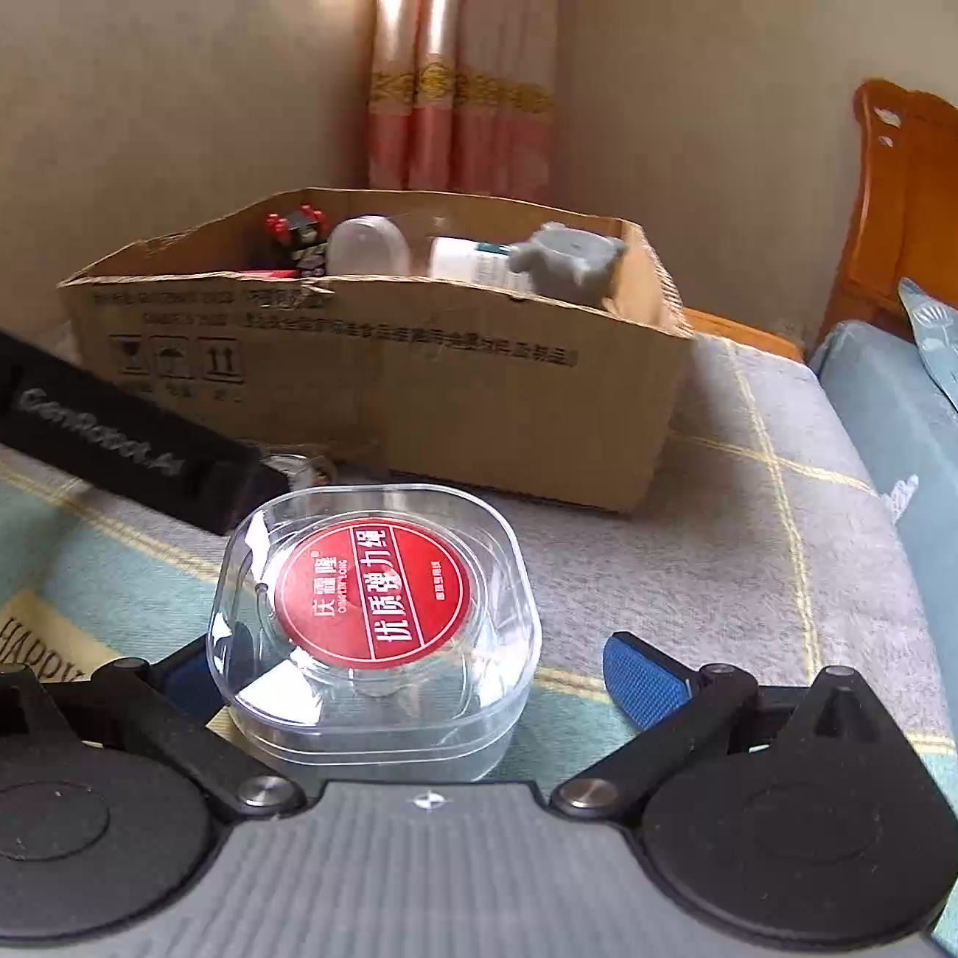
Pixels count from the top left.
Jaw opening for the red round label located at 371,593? Just about 1.7 inches.
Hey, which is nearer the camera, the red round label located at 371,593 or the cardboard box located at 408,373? The nearer one is the red round label.
